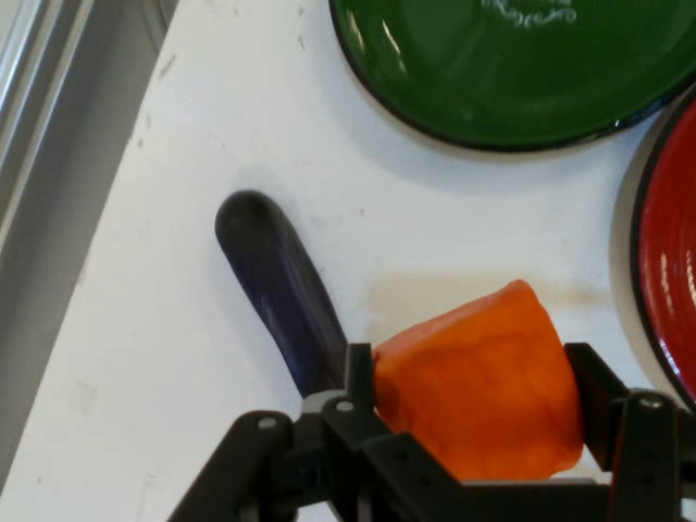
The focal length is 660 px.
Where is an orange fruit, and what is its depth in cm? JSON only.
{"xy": [479, 386], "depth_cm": 16.4}
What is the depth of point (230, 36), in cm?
43.6
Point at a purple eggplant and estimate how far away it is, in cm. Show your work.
Pixel: (277, 288)
Edges: (254, 308), (318, 275)
Size in the image = √((318 - 254)² + (308 - 275)²) = 72 px
Actual size ≈ 4.3 cm
Depth = focal length · actual size / size in the image = 660 · 4.3 / 72 = 39.4 cm
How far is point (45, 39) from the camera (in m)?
0.484
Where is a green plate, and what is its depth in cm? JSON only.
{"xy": [511, 76], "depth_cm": 37.0}
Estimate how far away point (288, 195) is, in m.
0.414
